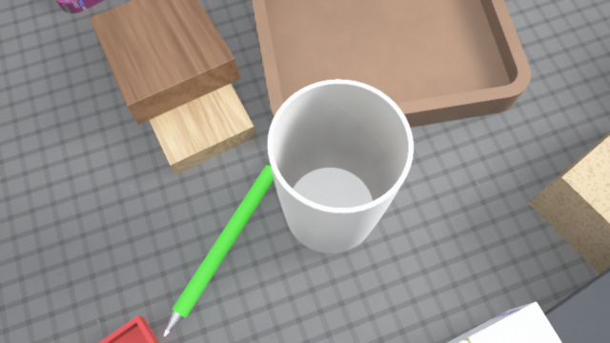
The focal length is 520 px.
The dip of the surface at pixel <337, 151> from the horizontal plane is 87°.
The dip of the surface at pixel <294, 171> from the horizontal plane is 87°.
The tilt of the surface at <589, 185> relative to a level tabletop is 0°.
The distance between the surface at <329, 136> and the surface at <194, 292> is 11.1 cm.
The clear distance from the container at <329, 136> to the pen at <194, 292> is 1.0 cm.
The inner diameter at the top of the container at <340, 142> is 5.7 cm.
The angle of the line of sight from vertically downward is 21°.
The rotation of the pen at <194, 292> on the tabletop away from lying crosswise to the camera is 60°.
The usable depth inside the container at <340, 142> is 9.2 cm.
